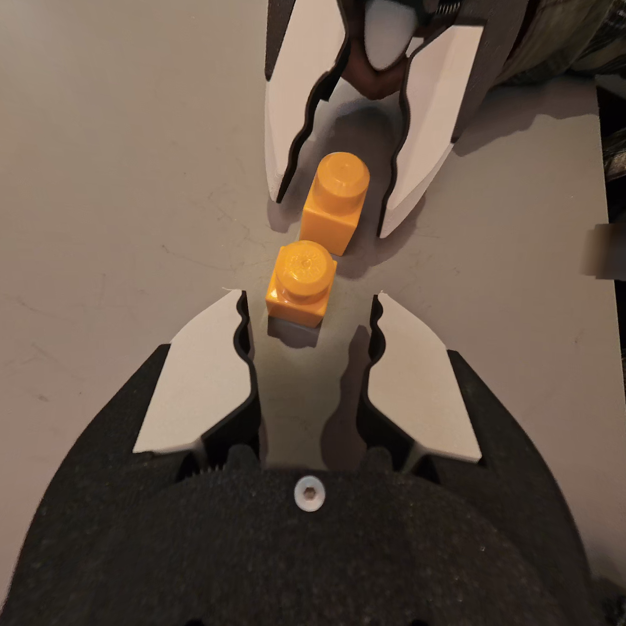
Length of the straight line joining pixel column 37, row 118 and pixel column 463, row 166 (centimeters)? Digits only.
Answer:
31.1
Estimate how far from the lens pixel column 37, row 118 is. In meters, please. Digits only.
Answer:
0.178
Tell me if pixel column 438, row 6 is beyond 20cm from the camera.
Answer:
Nope
